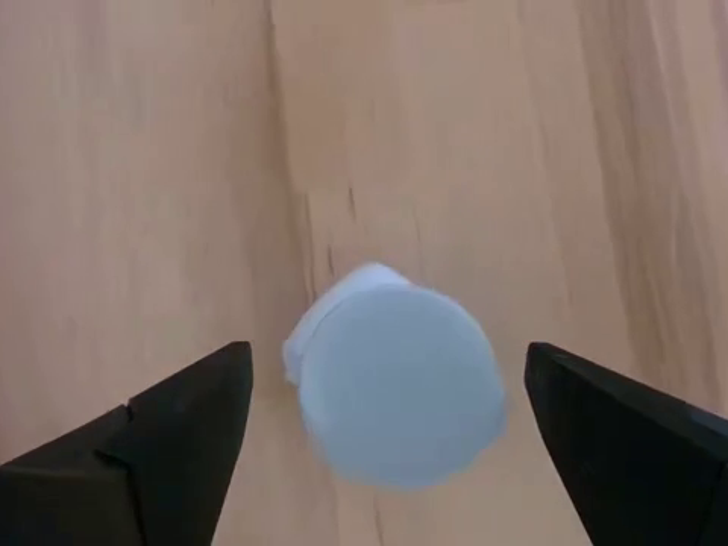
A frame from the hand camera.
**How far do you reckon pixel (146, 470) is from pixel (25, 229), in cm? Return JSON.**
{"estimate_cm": 16.6}

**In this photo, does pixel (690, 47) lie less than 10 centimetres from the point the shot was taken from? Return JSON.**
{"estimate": false}

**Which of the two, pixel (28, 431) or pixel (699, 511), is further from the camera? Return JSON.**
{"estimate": "pixel (28, 431)"}

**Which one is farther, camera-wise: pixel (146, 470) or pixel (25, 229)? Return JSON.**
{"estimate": "pixel (25, 229)"}

